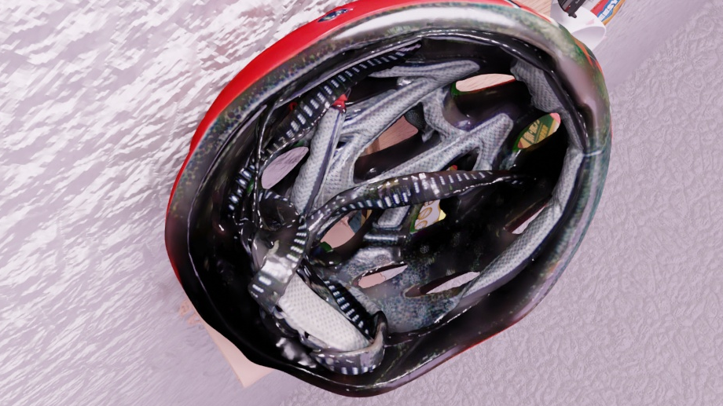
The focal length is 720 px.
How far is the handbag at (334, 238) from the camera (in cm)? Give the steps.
Edges: (209, 339), (354, 232)
True size ~ 17.4 cm
Apparent size = sqrt((354 - 209)**2 + (339 - 232)**2) = 180 px
Depth = focal length * true size / apparent size = 720 * 17.4 / 180 = 69.6 cm
